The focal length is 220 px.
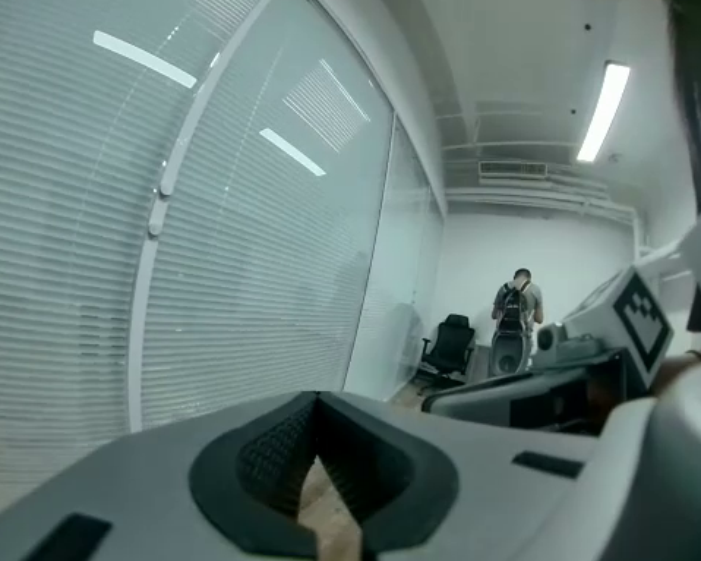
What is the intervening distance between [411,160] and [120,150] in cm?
207.3

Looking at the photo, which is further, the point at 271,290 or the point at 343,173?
the point at 343,173

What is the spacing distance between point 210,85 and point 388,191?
125.0 centimetres

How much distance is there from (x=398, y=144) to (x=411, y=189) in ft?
1.485

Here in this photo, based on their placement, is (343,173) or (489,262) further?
(489,262)

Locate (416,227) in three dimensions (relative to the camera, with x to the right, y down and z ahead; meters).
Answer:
(0.653, -0.513, 2.144)

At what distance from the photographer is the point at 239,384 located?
0.677 metres

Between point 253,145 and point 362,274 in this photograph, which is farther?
point 362,274

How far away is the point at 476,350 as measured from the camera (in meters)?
2.751

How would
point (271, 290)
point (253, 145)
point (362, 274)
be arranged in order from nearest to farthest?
point (253, 145) → point (271, 290) → point (362, 274)

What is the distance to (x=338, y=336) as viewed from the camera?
119.5cm

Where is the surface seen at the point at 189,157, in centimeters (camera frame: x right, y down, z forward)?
(-41.3, -33.3, 44.1)

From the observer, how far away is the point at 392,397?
7.910 feet

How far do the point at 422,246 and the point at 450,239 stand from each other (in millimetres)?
1548

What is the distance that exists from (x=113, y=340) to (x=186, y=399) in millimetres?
291

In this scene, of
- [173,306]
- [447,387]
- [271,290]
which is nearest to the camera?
[173,306]

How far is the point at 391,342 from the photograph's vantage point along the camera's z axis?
198.6 centimetres

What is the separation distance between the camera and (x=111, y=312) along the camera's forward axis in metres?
0.333

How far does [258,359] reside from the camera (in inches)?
29.26

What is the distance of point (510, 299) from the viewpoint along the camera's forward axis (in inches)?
87.10

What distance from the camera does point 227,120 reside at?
0.505 m

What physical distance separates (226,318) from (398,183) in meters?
1.549

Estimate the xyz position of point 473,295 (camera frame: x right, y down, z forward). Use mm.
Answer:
(1942, 226, 3351)
